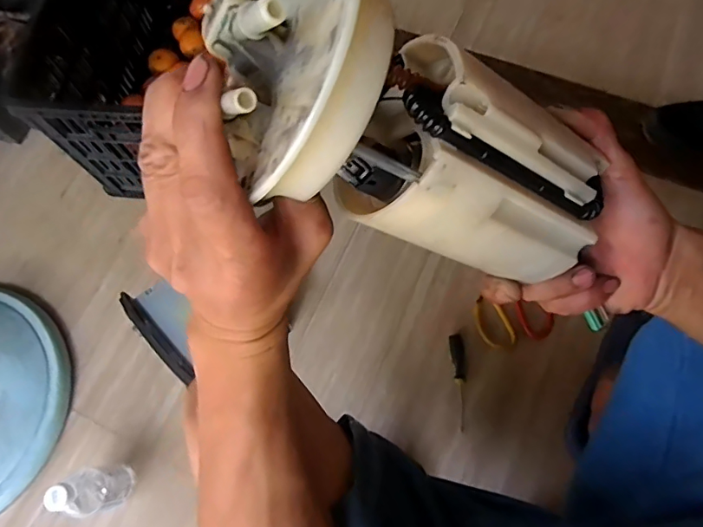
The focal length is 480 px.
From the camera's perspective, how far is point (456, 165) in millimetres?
215

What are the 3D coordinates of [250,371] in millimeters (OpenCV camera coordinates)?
(-55, 59, 264)

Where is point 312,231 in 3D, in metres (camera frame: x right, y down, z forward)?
(-0.019, -0.015, 0.234)

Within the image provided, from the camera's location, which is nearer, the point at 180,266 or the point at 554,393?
the point at 180,266

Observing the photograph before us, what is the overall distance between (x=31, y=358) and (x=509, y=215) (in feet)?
2.738

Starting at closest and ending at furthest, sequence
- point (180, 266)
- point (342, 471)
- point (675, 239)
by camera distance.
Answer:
point (180, 266) → point (675, 239) → point (342, 471)

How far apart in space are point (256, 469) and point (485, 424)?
571mm

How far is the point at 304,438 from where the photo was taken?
32.4cm

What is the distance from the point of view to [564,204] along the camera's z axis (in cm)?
25.5

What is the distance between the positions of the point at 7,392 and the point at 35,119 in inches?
16.82

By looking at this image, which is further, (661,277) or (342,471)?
(342,471)

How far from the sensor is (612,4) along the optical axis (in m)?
0.954

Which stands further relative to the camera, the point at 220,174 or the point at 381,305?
the point at 381,305

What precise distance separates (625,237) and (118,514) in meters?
0.792

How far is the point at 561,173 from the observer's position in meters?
0.247

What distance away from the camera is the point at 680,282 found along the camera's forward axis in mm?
312

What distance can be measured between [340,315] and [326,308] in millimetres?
27

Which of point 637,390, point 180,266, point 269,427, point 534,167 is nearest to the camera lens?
point 180,266

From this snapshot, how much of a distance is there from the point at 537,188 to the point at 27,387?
0.835 meters

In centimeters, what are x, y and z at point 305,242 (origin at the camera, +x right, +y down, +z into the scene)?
(-2.2, -1.0, 23.4)

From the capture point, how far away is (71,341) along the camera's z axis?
0.825 meters

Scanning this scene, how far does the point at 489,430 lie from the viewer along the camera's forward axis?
0.758 m

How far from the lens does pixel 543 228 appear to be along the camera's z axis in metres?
0.254
